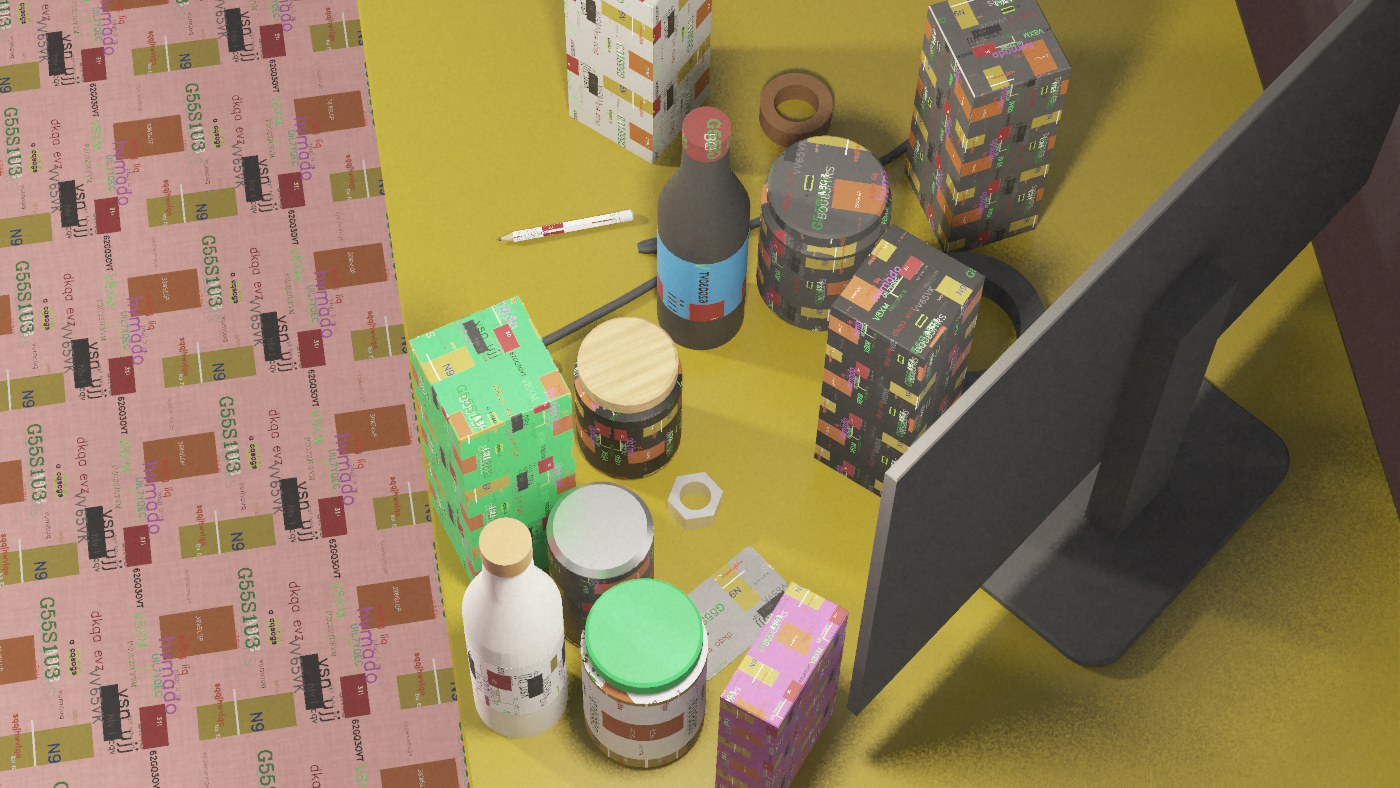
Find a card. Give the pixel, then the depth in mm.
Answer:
[736, 606], 1883 mm

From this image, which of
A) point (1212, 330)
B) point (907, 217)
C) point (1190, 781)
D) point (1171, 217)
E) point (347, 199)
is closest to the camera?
point (1171, 217)

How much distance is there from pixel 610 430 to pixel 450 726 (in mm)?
1032

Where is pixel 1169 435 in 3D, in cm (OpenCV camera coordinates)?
(29.5, 2.6, 181.9)

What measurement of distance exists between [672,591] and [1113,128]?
0.542 meters

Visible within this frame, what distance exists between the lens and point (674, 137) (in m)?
2.052

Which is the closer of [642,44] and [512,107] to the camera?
[642,44]

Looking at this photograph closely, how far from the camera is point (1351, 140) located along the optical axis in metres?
1.815

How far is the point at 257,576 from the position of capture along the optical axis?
2902 mm

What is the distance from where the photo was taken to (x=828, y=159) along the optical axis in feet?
6.233

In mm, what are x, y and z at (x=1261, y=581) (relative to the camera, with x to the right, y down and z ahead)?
(368, 123, 1898)

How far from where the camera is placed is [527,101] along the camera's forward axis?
6.776 ft

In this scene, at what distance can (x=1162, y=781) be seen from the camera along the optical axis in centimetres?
183.2

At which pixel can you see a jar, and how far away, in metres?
(818, 226), 1.875 metres

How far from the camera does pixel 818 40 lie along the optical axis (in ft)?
6.870

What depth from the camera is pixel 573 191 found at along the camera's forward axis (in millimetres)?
2031

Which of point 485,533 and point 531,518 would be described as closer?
point 485,533

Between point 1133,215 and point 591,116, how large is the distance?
387mm

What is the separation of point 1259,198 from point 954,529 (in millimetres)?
278
